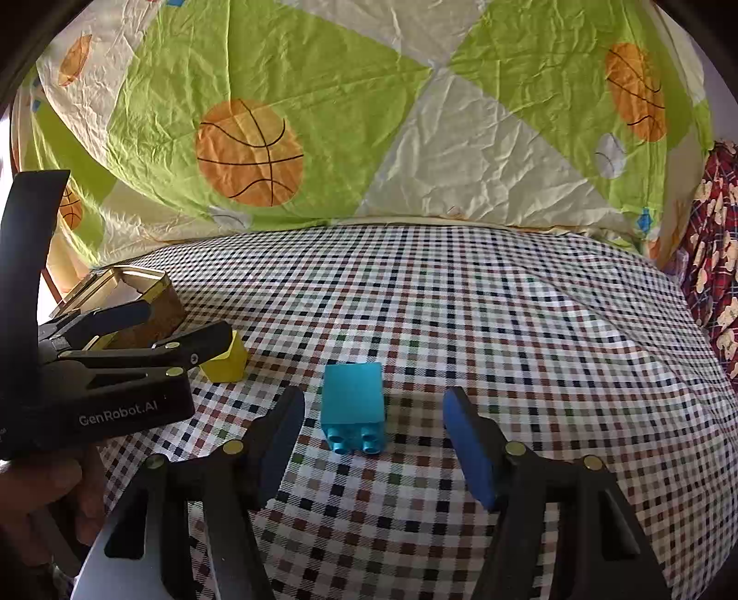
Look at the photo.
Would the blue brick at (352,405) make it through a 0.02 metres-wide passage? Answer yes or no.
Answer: No.
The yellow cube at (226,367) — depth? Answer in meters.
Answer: 0.176 metres.
